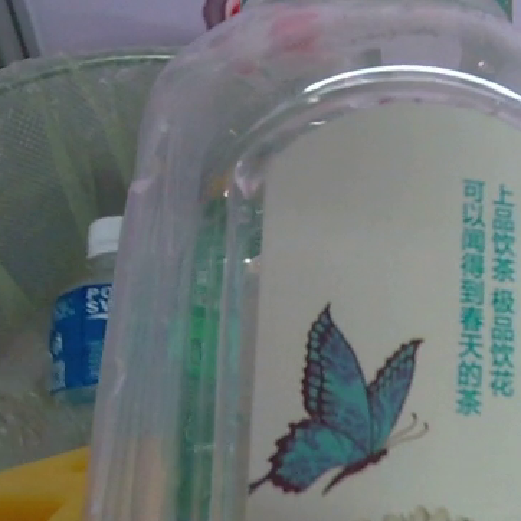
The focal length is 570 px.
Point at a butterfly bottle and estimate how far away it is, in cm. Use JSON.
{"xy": [389, 206], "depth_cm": 5.2}
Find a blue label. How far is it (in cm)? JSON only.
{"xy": [82, 308], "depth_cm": 25.9}
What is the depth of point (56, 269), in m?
0.365
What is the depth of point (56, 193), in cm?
33.3
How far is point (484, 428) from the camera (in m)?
0.049
